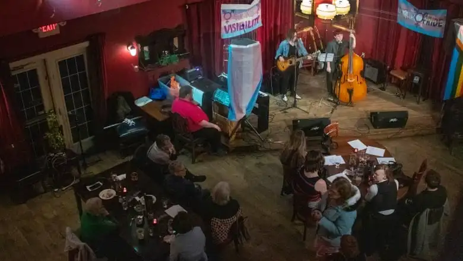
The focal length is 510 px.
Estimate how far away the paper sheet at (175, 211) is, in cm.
596.5
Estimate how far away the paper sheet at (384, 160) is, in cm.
687.5
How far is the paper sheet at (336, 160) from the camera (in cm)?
690.6
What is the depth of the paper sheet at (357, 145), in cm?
725.8
